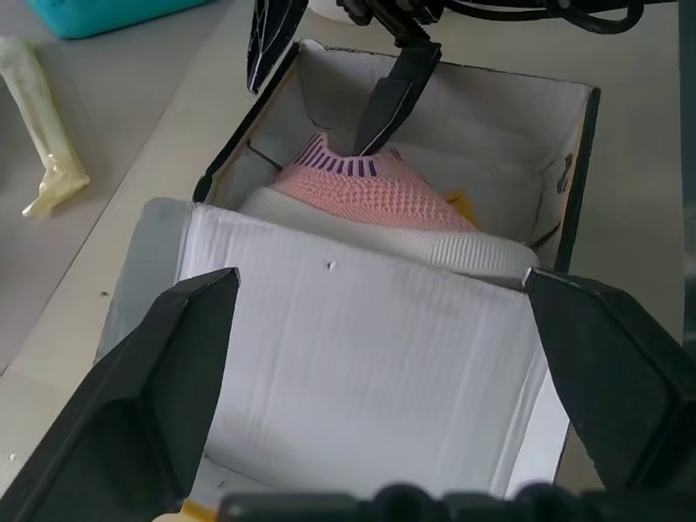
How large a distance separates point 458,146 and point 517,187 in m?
0.044

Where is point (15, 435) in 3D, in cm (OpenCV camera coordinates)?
(-18.0, 9.3, 22.7)

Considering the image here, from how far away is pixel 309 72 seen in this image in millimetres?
259

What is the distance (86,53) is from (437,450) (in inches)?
15.83

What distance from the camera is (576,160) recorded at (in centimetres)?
19.7

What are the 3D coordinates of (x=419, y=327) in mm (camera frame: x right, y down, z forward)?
(28, 26, 170)

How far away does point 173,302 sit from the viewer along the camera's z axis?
0.076 m

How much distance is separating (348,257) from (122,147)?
225mm

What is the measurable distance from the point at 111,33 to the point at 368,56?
258 mm

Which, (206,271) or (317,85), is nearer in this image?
(206,271)

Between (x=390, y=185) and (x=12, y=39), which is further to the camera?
(x=12, y=39)

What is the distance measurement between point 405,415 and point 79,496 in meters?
0.134

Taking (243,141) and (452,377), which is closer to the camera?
(452,377)

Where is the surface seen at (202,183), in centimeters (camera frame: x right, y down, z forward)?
(-7.1, -3.9, 20.8)

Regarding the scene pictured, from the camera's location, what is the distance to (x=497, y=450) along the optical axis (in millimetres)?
165

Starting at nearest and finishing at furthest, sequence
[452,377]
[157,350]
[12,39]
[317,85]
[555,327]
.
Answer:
1. [157,350]
2. [555,327]
3. [452,377]
4. [317,85]
5. [12,39]

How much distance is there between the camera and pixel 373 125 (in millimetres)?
221

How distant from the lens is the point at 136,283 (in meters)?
0.199

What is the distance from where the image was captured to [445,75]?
0.781ft

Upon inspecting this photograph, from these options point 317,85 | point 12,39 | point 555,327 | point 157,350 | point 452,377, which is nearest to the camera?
point 157,350

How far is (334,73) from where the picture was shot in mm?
256

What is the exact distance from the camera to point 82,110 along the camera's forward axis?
0.325m

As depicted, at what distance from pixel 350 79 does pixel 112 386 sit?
237 millimetres
